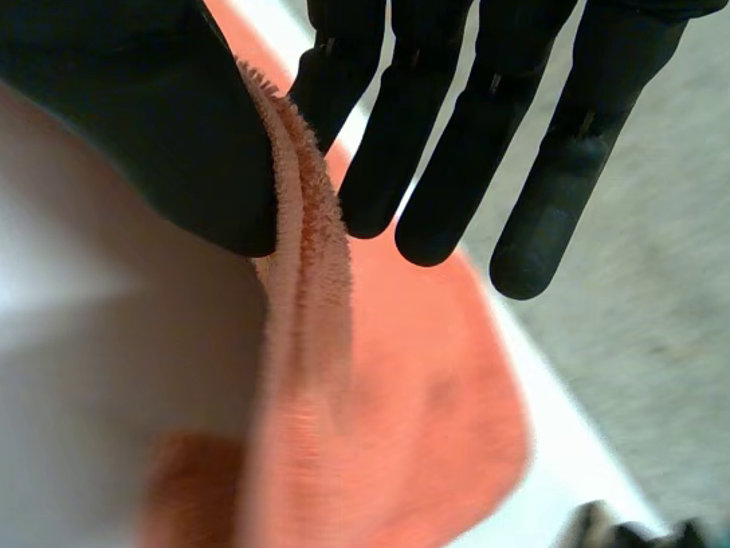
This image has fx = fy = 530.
What distance is the spot at pixel (14, 250) from the camera at? [inches] Number only. 7.3
Give the pixel coordinates of the towel. (376, 446)
